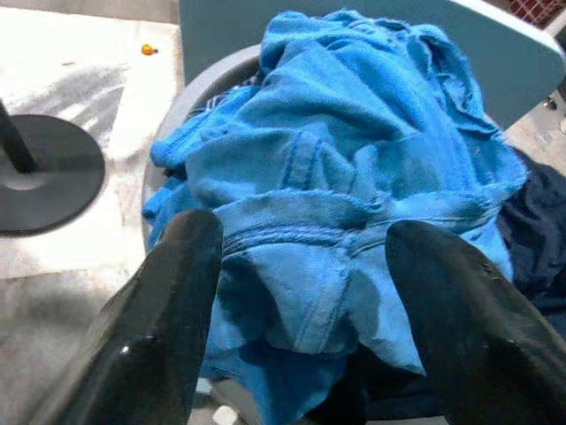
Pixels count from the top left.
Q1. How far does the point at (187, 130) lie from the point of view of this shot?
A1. 8.2 inches, roughly.

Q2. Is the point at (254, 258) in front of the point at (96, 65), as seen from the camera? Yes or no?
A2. Yes.

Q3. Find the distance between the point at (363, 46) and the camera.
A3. Around 7.3 inches.

